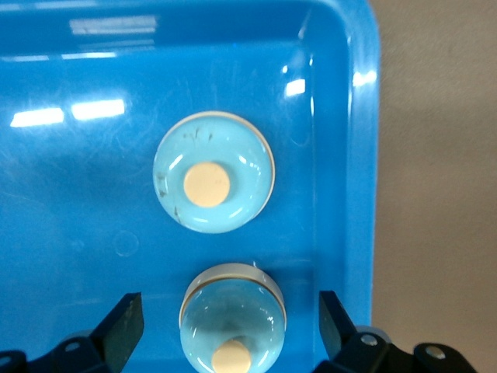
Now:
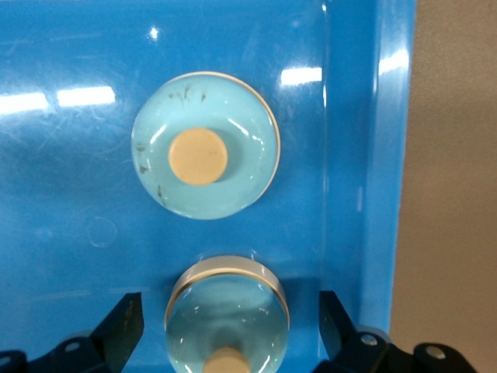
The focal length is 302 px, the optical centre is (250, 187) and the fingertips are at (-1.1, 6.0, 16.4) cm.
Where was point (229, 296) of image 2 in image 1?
[233, 298]
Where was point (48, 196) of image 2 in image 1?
[82, 213]
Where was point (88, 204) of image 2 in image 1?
[114, 220]
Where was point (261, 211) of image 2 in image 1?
[261, 224]
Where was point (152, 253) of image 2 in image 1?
[168, 261]
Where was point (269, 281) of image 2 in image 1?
[268, 285]
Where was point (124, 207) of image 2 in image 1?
[145, 222]
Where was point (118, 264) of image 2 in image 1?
[139, 271]
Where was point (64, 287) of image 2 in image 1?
[94, 292]
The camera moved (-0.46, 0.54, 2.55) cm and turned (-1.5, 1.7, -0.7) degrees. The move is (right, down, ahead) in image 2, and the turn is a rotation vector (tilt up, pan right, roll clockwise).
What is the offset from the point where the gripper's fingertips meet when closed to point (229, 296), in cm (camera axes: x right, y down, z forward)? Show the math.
Match in image 1: (233, 298)
Lens distortion: small
Corrected for the turn = (233, 298) rotated by (1.5, -1.7, 0.7) degrees = (223, 289)
Disparity in y = 289 - 296 = -7 px, too small to triangulate
Depth ≈ 12.8 cm
Right of the camera = (x - centre x) * depth / focal length = (229 - 250) * 12.8 / 302 = -0.9 cm
Down from the camera = (y - centre y) * depth / focal length = (296 - 187) * 12.8 / 302 = 4.6 cm
From the fingertips = (right, down, depth) - fingertips = (-0.9, 4.6, 12.8) - (-1.1, 6.0, 16.4) = (0.2, -1.4, -3.6) cm
Is that point where the fingertips would close? maybe
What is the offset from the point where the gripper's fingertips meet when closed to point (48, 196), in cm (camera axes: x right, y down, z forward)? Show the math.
Match in image 1: (82, 213)
Lens distortion: small
Corrected for the turn = (82, 213) rotated by (1.5, -1.7, 0.7) degrees = (70, 203)
Disparity in x = 70 - 48 = 22 px
Pixels from centre = 70 - 250 = -180 px
Depth = (focal length * move right - pixels from centre * move ahead) / disparity = (302 * (-0.46) - (-180) * 2.55) / 22 = (-138.92 - (-459)) / 22 = 320.08 / 22 = 14.5 cm
Right of the camera = (x - centre x) * depth / focal length = (48 - 250) * 14.5 / 302 = -9.7 cm
Down from the camera = (y - centre y) * depth / focal length = (196 - 187) * 14.5 / 302 = 0.4 cm
From the fingertips = (right, down, depth) - fingertips = (-9.7, 0.4, 14.5) - (-1.1, 6.0, 16.4) = (-8.6, -5.6, -1.9) cm
Is that point where the fingertips would close? no
